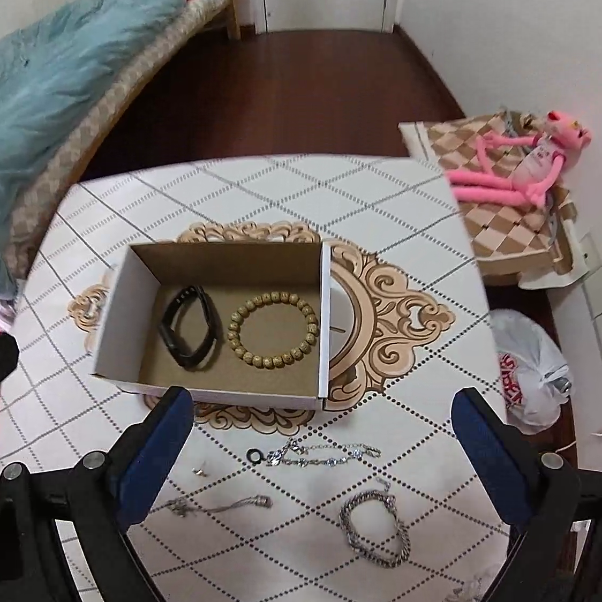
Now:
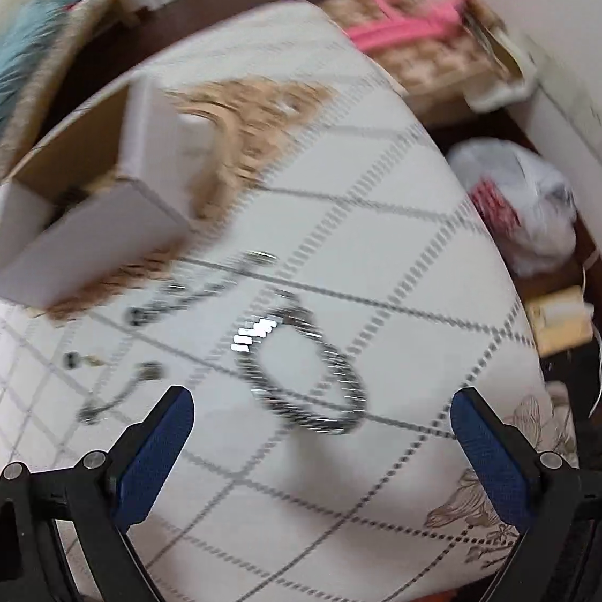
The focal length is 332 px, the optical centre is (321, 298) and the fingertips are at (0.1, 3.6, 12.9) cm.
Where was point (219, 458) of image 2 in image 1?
[302, 568]
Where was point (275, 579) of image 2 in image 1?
out of view
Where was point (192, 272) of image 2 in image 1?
[315, 442]
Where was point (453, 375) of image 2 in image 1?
[460, 547]
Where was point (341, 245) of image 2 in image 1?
[428, 459]
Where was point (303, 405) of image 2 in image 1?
[370, 547]
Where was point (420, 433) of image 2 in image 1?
[432, 573]
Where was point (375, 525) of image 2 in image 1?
out of view
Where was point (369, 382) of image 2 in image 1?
[413, 543]
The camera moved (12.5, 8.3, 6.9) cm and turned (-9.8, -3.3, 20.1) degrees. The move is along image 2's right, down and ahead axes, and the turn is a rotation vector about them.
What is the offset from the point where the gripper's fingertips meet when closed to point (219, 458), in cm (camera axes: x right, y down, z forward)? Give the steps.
Match in image 1: (302, 568)
Lens distortion: too large to triangulate
Estimated depth ≈ 16.7 cm
Right of the camera ≈ -5.9 cm
Down from the camera ≈ 9.2 cm
Offset = (right, down, depth) - fingertips = (-5.9, 9.2, 16.7) - (0.1, 3.6, 12.9) = (-6.0, 5.6, 3.8) cm
If I closed now, would that point be between the fingertips? no
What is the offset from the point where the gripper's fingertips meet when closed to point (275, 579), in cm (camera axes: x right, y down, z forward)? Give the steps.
Match in image 1: out of view, so can't triangulate
Estimated depth ≈ 14.2 cm
Right of the camera ≈ -2.8 cm
Down from the camera ≈ 16.7 cm
Offset = (right, down, depth) - fingertips = (-2.8, 16.7, 14.2) - (0.1, 3.6, 12.9) = (-2.9, 13.1, 1.3) cm
If I closed now, would that point be between the fingertips? no
